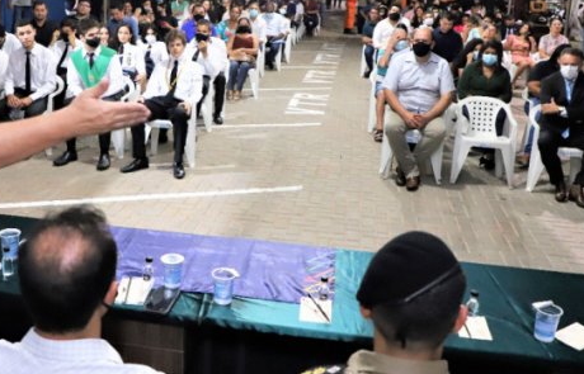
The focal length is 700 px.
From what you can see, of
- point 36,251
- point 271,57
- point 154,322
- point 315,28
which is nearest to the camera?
point 36,251

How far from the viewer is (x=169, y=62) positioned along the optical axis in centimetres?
676

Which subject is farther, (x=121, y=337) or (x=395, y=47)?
(x=395, y=47)

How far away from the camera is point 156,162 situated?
6888 millimetres

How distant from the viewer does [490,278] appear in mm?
3129

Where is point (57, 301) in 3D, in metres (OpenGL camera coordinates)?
(-0.49, -0.24, -1.45)

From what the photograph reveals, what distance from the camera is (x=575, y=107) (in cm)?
626

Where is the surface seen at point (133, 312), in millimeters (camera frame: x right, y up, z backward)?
(-605, -480, -2663)

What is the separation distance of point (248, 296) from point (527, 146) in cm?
542

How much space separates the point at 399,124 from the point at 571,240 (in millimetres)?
1779

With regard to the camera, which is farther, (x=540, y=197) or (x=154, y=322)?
(x=540, y=197)

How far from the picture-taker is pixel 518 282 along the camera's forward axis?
3106mm

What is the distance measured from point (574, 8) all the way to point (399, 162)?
584 inches

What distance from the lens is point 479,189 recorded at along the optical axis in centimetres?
663

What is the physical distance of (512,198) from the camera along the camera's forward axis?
6.43 meters

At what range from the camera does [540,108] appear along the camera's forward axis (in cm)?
648

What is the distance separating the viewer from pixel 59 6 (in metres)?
16.6

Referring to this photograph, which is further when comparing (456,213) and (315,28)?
(315,28)

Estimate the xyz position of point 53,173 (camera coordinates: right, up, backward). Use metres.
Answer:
(-2.21, 0.13, -6.37)

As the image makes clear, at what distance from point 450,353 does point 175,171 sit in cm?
429

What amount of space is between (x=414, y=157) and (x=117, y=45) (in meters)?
3.42

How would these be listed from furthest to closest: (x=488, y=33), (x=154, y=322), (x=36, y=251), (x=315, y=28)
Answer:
(x=315, y=28)
(x=488, y=33)
(x=154, y=322)
(x=36, y=251)

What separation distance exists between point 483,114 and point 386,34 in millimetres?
4299
